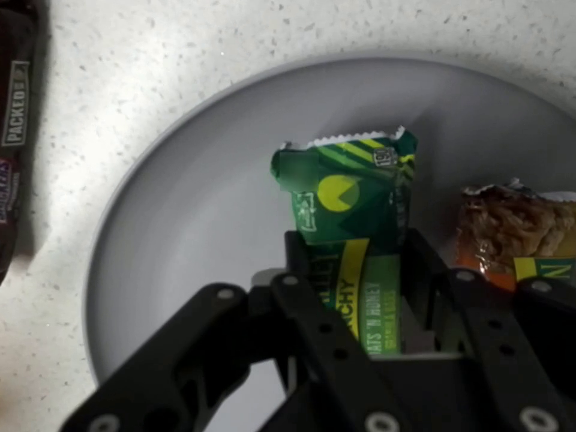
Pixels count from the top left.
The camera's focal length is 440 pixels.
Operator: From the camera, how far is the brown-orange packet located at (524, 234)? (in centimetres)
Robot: 17.0 cm
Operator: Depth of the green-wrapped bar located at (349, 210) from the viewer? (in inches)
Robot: 6.1 in
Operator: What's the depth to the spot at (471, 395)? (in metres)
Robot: 0.086 m
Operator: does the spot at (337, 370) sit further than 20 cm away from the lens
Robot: nope
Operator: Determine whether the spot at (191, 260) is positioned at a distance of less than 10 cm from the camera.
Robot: nope
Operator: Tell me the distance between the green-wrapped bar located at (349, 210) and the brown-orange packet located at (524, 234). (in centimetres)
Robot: 7.1 cm
